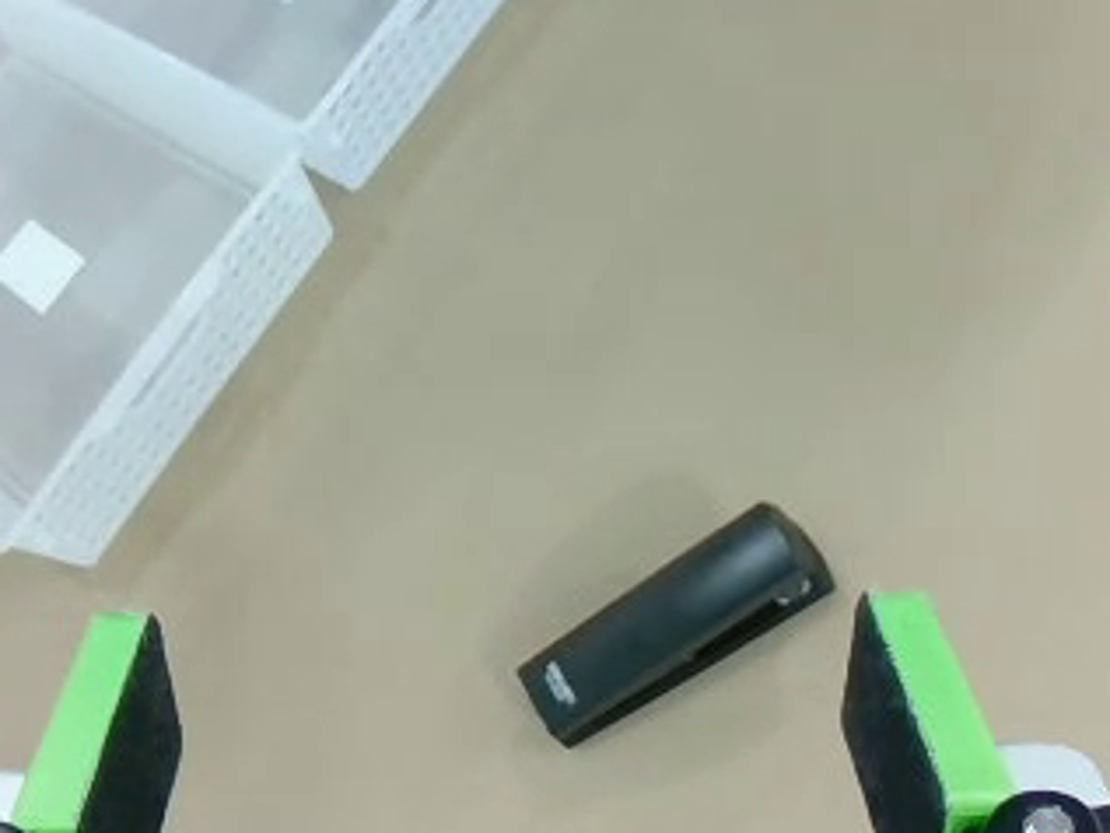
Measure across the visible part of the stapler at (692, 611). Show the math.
Actual span ~ 11.4 cm
Opposite edges: (537, 709), (807, 540)
Span in pixels = sqrt((807 - 537)**2 + (709 - 540)**2) = 319 px
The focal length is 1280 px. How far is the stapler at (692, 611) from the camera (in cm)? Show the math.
Distance from the camera = focal length * actual span / span in pixels = 1280 * 11.4 / 319 = 45.7 cm
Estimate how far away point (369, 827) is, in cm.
46.9
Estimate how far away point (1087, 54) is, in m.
0.532
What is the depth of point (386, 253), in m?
0.580
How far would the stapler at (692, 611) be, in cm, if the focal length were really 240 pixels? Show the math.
Distance from the camera = focal length * actual span / span in pixels = 240 * 11.4 / 319 = 8.6 cm
